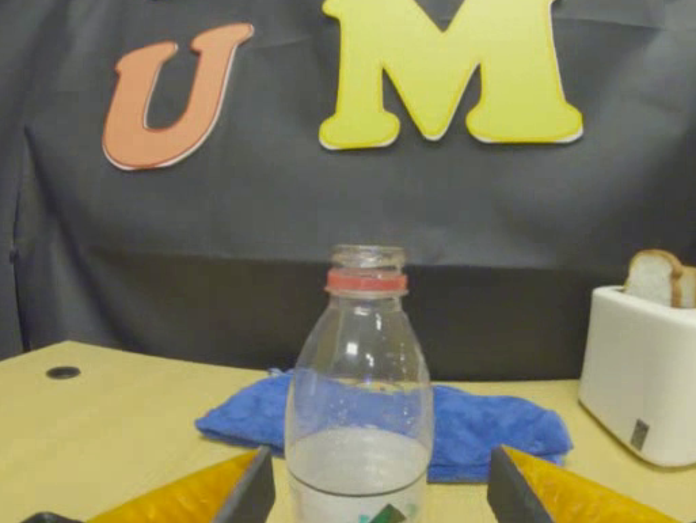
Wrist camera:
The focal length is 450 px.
- depth from camera for pixel (295, 303)
Give it in cm. Roughly is fine. Format: JSON
- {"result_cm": 62}
- Range to pixel (551, 35), in cm? Roughly is fine. Format: JSON
- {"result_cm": 47}
- Range to pixel (635, 283), in cm? Roughly is fine. Format: JSON
- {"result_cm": 40}
- Let me know the depth of pixel (528, 250). Give it in cm. Roughly is fine. Format: JSON
- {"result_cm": 50}
- Please compare pixel (434, 355) and pixel (623, 488) and say which is nearer to the camera. Format: JSON
- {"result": "pixel (623, 488)"}
- distance pixel (295, 303) and pixel (551, 35)
Give it in cm. Roughly is fine. Format: JSON
- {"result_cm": 55}
- Please verify whether the lens is less than 20 centimetres from pixel (202, 394). Format: JSON
- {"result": false}
